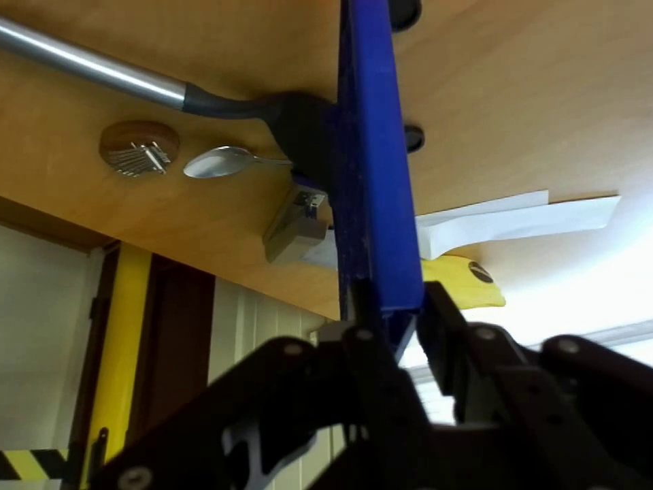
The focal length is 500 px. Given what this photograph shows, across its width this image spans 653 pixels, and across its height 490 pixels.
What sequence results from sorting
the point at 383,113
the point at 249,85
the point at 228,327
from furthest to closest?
the point at 228,327
the point at 249,85
the point at 383,113

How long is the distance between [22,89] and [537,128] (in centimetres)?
44.1

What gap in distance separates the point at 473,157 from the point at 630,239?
29.3cm

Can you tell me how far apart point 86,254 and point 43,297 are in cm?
22.0

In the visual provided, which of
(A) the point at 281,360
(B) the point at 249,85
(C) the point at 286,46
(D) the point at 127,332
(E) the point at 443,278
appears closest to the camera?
(A) the point at 281,360

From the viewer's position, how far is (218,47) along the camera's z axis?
37.1cm

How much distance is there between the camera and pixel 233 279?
0.735 meters

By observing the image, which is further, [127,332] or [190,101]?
[127,332]

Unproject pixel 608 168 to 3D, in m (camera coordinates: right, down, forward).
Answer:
(0.284, -0.077, 0.512)

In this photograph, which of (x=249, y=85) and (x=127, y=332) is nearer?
(x=249, y=85)

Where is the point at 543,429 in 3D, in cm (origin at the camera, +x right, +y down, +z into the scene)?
(3.7, 3.2, 8.6)

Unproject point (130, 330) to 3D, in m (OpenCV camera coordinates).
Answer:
(-0.381, 0.167, 0.961)

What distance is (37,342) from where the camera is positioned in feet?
5.316

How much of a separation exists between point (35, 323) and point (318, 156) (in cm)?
158.1

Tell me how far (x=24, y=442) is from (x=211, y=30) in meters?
1.579

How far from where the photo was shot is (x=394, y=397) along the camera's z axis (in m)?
0.095

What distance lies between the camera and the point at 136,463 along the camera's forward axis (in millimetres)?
83

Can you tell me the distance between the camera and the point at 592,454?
7.8cm

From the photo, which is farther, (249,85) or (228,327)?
(228,327)

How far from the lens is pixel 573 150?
0.486m

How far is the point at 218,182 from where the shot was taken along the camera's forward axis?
0.522 metres

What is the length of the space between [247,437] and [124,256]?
1.000 meters

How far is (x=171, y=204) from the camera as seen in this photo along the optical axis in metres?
0.555
